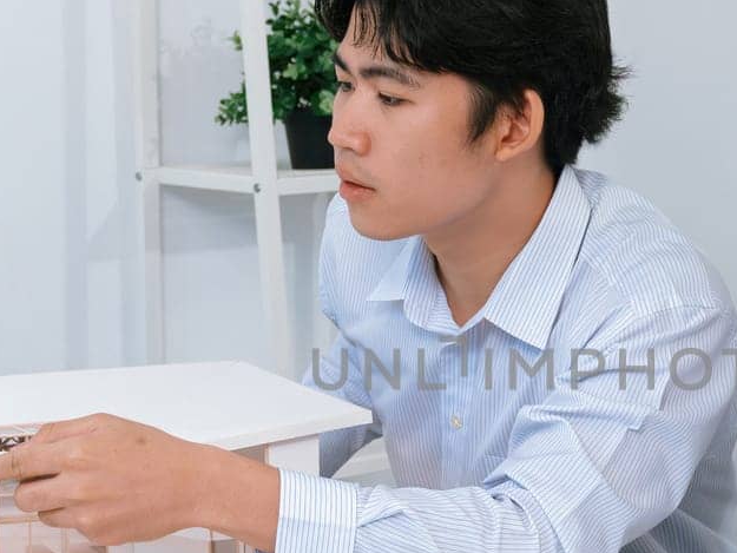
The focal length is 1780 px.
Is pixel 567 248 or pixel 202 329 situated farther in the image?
pixel 202 329

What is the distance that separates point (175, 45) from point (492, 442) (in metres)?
1.20

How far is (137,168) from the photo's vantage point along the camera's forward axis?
2811 mm

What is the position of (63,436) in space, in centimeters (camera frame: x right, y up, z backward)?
(-25, -13, -147)

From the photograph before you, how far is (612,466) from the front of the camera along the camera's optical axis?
1.60 m

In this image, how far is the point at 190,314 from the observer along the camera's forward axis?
290 centimetres

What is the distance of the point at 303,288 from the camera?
9.68ft

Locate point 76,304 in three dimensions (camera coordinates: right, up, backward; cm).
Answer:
(-45, -5, -282)

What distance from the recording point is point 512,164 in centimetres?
183

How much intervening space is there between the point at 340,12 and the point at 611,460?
1.92 ft

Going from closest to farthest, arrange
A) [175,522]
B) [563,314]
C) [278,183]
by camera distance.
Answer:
[175,522] → [563,314] → [278,183]

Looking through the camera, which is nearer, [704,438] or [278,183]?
[704,438]

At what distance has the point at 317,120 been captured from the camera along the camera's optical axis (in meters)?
2.72

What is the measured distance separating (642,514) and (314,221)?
1373 mm

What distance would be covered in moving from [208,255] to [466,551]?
1461mm

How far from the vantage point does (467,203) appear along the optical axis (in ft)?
5.89

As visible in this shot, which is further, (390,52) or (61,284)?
(61,284)

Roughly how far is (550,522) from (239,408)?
32 cm

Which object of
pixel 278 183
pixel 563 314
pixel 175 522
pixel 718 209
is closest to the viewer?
pixel 175 522

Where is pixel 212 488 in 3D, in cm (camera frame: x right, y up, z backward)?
(-13, -18, -150)

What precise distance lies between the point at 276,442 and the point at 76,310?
126 centimetres

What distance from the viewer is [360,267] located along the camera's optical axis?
6.61 ft

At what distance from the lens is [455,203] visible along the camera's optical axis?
1786mm
